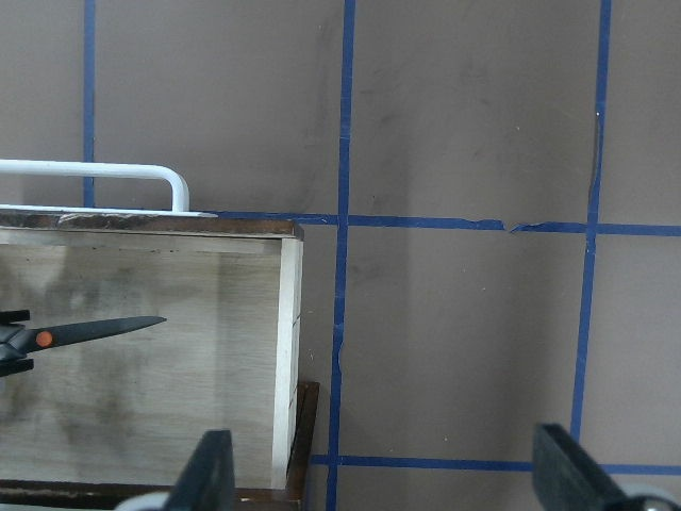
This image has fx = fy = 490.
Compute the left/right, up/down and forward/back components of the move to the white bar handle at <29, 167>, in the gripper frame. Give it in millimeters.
213 left, 100 up, 164 forward
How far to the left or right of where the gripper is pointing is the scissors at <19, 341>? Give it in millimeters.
226 left
